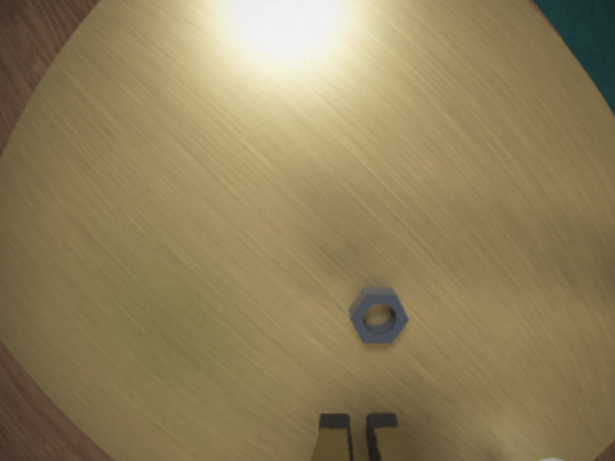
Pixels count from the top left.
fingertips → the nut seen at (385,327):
8.1 centimeters
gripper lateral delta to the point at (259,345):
4.6 centimeters to the left
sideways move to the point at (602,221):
16.7 centimeters to the right
